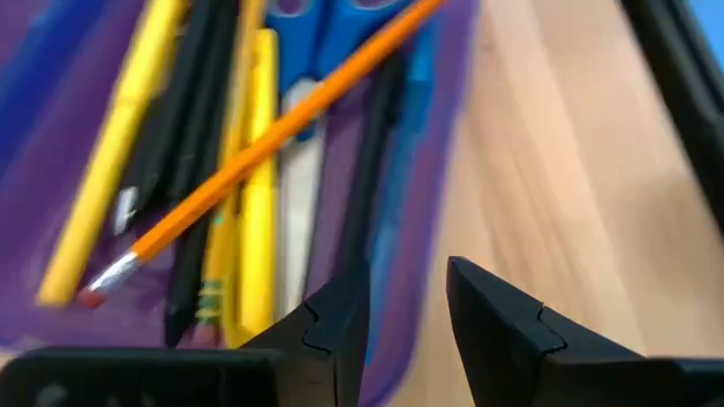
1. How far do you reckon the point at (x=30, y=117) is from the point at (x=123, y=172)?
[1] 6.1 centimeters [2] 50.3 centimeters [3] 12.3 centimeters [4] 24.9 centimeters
1
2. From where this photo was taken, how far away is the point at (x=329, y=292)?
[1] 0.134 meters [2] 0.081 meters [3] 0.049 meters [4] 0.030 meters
2
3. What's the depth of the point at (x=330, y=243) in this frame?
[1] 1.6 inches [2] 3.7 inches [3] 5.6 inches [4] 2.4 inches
3
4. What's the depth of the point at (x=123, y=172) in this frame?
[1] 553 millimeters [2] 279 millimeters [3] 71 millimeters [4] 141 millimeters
4
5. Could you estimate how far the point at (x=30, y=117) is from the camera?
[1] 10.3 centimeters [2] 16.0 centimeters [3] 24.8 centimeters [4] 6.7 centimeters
2
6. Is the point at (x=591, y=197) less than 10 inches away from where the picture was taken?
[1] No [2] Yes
2
